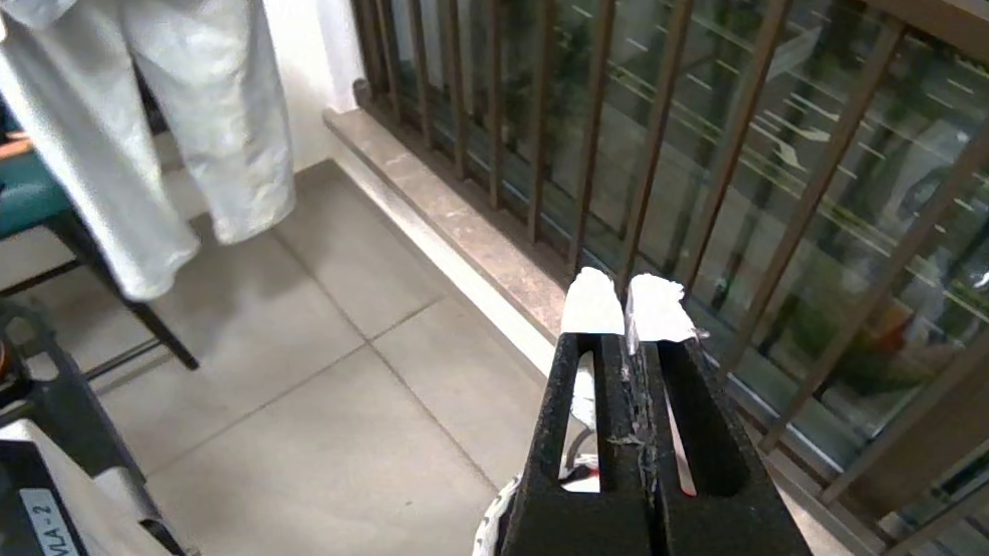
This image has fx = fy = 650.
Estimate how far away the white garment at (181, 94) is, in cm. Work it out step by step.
True size ≈ 38.8 cm
Edges: (54, 174), (270, 40)
Apparent size = √((270 − 54)² + (174 − 40)²) = 254 px
Distance from the camera = focal length × true size ÷ apparent size = 650 × 38.8 ÷ 254 = 99.3 cm
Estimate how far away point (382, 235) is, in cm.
185.0
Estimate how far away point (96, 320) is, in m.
1.62
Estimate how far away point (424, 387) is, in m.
1.56
